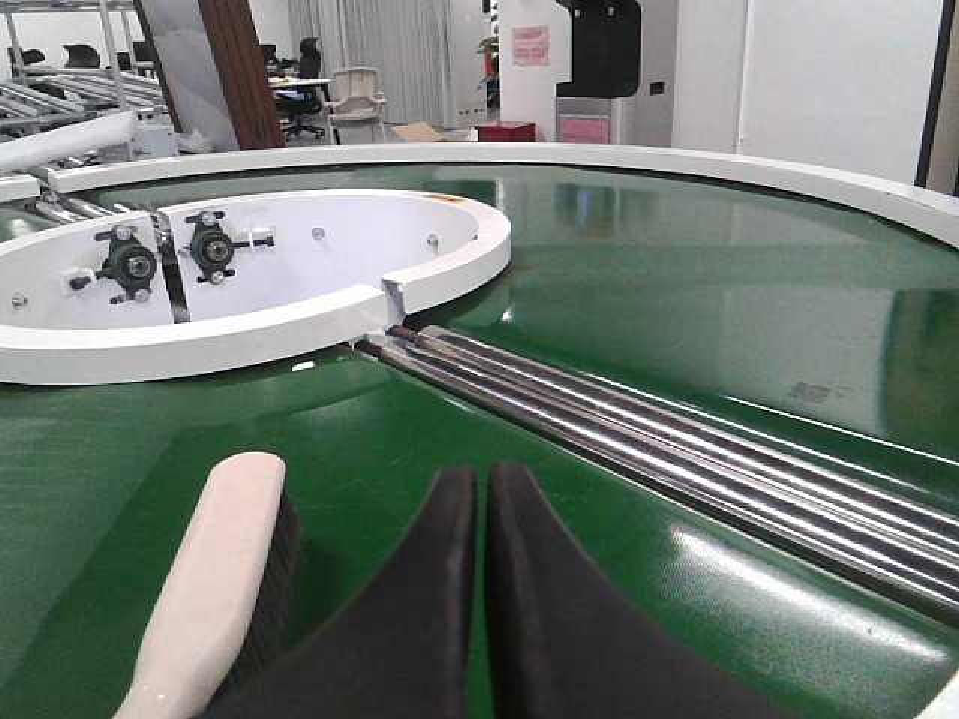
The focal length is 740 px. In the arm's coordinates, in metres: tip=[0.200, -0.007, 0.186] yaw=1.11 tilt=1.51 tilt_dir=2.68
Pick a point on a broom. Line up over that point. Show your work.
Broom: pixel (203, 586)
Going straight down, the gripper lands: below the picture
Error right in the picture ~ -0.108 m
Error up in the picture ~ 0.124 m
Picture right, in the arm's axes = (cos(yaw), sin(yaw)) = (cos(1.11), sin(1.11)) = (0.445, 0.896)
Picture up, in the arm's axes = (-sin(yaw), cos(yaw)) = (-0.896, 0.445)
Move = error right * picture right + error up * picture up = -0.108 * (0.445, 0.896) + 0.124 * (-0.896, 0.445) = (-0.159, -0.042) m
Goal = tip + move = (0.200, -0.007) + (-0.159, -0.042) = (0.041, -0.049) m
Distance to move = sqrt((-0.159)**2 + (-0.042)**2) = 0.164 m
Lined up to begin with (within 0.02 m)? 0.164 >= 0.02, so no
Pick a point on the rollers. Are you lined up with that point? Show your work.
Rollers: pixel (675, 435)
Going straight down, the gripper lands: below the picture
Error right in the picture ~ 0.126 m
Error up in the picture ~ 0.316 m
Picture right, in the arm's axes = (cos(yaw), sin(yaw)) = (cos(1.11), sin(1.11)) = (0.445, 0.896)
Picture up, in the arm's axes = (-sin(yaw), cos(yaw)) = (-0.896, 0.445)
Move = error right * picture right + error up * picture up = 0.126 * (0.445, 0.896) + 0.316 * (-0.896, 0.445) = (-0.227, 0.254) m
Goal = tip + move = (0.200, -0.007) + (-0.227, 0.254) = (-0.027, 0.247) m
Distance to move = sqrt((-0.227)**2 + 0.254**2) = 0.341 m
Lined up (within 0.02 m)? 0.341 >= 0.02, so no
